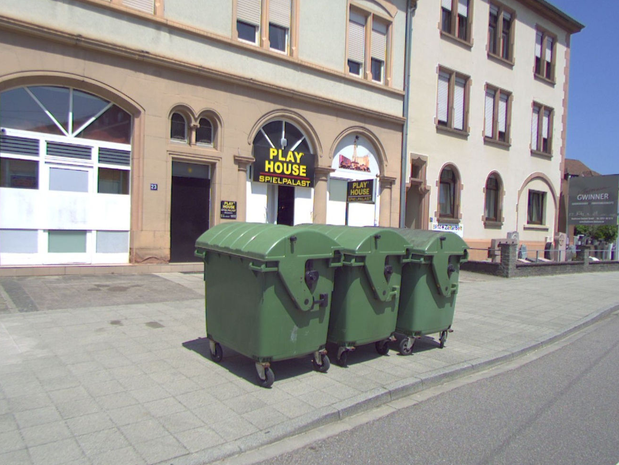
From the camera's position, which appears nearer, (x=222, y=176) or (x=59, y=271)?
(x=59, y=271)

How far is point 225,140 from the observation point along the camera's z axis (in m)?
12.0

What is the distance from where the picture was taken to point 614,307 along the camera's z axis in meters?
10.7

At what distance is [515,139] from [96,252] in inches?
707

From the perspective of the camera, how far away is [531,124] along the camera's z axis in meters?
21.9

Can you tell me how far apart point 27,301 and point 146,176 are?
445 centimetres

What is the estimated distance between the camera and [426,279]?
555 centimetres

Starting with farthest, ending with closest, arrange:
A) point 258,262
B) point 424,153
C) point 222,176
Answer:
point 424,153 → point 222,176 → point 258,262

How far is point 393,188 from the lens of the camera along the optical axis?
16.2 m

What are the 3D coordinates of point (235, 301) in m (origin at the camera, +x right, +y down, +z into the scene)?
(-0.73, 0.65, 4.58)

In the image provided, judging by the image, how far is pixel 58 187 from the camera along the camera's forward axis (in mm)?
9799

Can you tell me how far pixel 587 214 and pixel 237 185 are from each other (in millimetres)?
18299

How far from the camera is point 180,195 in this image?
11.5 meters

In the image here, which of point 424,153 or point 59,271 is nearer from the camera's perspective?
point 59,271

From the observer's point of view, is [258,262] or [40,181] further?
[40,181]

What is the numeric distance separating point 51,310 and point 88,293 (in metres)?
1.30

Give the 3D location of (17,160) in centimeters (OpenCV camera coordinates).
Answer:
(-614, -145, 950)

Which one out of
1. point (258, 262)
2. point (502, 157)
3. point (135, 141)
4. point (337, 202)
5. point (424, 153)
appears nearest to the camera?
point (258, 262)

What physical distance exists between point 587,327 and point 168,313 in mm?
7034

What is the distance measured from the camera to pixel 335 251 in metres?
4.71

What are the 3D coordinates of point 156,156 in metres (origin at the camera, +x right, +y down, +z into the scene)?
(-3.61, -1.72, 10.86)

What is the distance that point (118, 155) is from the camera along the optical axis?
1058cm

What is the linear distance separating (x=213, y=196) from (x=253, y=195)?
126 centimetres
